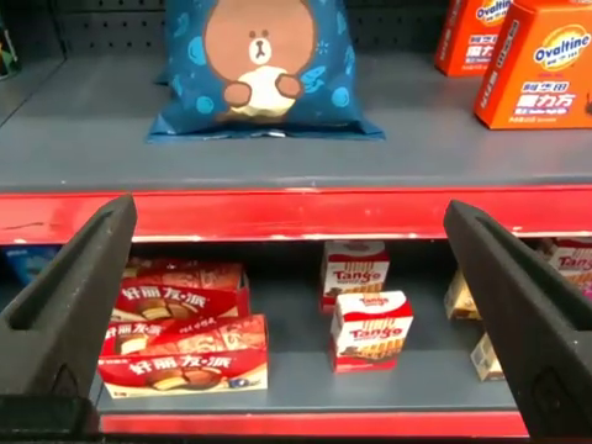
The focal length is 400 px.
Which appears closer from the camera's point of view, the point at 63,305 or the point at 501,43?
the point at 63,305

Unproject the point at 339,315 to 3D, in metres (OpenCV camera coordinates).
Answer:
(0.061, 0.133, 0.577)

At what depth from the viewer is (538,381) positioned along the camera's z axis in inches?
3.36

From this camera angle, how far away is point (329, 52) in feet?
1.08

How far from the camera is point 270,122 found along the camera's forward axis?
0.35 metres

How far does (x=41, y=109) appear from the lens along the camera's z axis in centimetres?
39.6

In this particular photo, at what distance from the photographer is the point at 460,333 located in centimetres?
69.3

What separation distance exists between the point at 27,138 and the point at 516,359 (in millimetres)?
410

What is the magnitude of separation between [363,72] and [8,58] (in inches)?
16.77

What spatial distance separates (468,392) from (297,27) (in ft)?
1.89

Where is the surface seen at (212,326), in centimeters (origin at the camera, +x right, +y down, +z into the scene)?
(-11.7, 14.6, 55.4)

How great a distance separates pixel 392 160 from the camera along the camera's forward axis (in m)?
0.35

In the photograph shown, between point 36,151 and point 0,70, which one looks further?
point 0,70

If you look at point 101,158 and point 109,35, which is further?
point 109,35

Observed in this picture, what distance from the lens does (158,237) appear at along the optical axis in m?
0.32

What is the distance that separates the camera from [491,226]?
0.11m

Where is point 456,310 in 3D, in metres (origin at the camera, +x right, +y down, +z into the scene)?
(0.271, 0.149, 0.699)

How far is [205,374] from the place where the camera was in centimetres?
56.4

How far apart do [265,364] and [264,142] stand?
13.38 inches

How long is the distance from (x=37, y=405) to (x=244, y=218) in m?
0.27

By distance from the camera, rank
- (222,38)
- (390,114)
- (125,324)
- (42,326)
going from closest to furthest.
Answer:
(42,326)
(222,38)
(390,114)
(125,324)

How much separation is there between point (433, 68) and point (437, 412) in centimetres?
47.9

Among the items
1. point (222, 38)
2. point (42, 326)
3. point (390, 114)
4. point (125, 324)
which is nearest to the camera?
point (42, 326)
